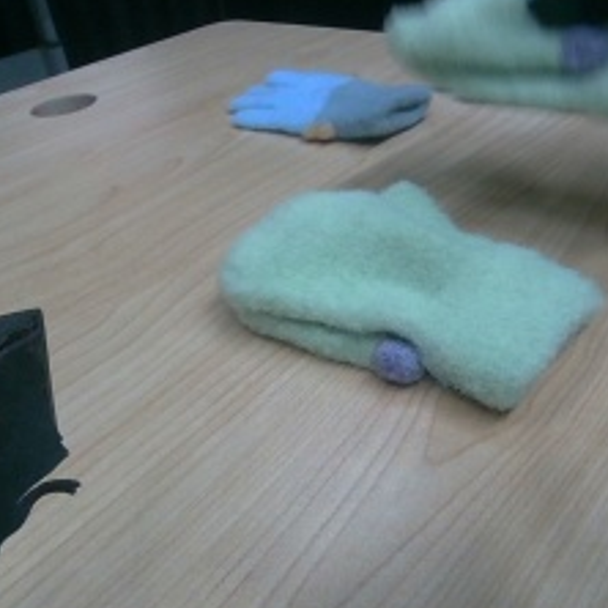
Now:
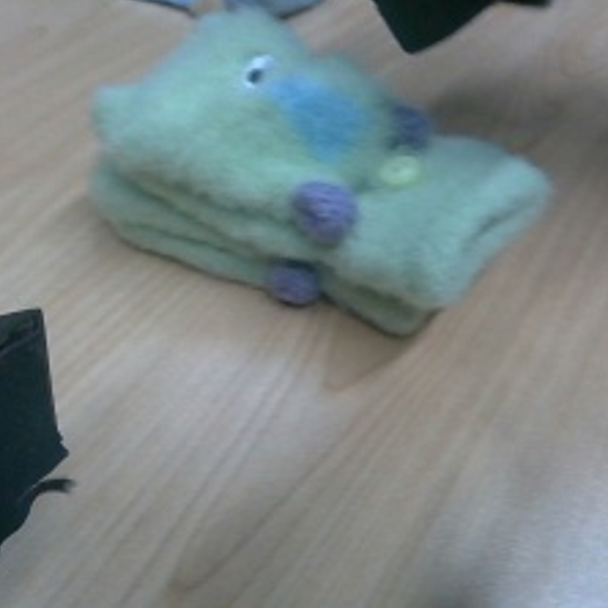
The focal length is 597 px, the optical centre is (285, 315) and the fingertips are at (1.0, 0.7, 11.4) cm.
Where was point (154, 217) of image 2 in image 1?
[272, 307]
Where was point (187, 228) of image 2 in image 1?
[300, 315]
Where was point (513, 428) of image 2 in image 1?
out of view
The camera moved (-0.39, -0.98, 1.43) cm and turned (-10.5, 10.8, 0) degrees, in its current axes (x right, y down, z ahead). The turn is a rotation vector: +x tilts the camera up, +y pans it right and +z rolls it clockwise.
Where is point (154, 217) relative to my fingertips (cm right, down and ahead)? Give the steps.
Same point in image 1: (272, 307)
Lens distortion: small
Without the rotation = (272, 307) rotated by (10.5, -10.8, 0) degrees = (156, 194)
Parallax in y = 194 - 217 = -23 px
Pixels from centre = 194 - 315 = -121 px
Depth = (focal length * move down - pixels from centre * move ahead) / parallax = (597 * (-0.98) - (-121) * 1.43) / (-23) = (-585.06 - (-173.03)) / (-23) = -412.03 / (-23) = 17.9 cm
Right of the camera = (x - centre x) * depth / focal length = (154 - 285) * 17.9 / 597 = -3.9 cm
Down from the camera = (y - centre y) * depth / focal length = (217 - 315) * 17.9 / 597 = -2.9 cm
From the fingertips = (right, down, depth) - fingertips = (-3.9, -2.9, 17.9) - (1.0, 0.7, 11.4) = (-4.9, -3.6, 6.5) cm
Is that point where the fingertips would close? no
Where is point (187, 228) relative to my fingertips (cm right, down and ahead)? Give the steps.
Same point in image 1: (300, 315)
Lens distortion: small
Without the rotation = (300, 315) rotated by (10.5, -10.8, 0) degrees = (186, 203)
Parallax in y = 203 - 228 = -25 px
Pixels from centre = 203 - 315 = -112 px
Depth = (focal length * move down - pixels from centre * move ahead) / parallax = (597 * (-0.98) - (-112) * 1.43) / (-25) = (-585.06 - (-160.16)) / (-25) = -424.9 / (-25) = 17.0 cm
Right of the camera = (x - centre x) * depth / focal length = (187 - 285) * 17.0 / 597 = -2.8 cm
Down from the camera = (y - centre y) * depth / focal length = (228 - 315) * 17.0 / 597 = -2.5 cm
From the fingertips = (right, down, depth) - fingertips = (-2.8, -2.5, 17.0) - (1.0, 0.7, 11.4) = (-3.8, -3.2, 5.6) cm
Is that point where the fingertips would close? no
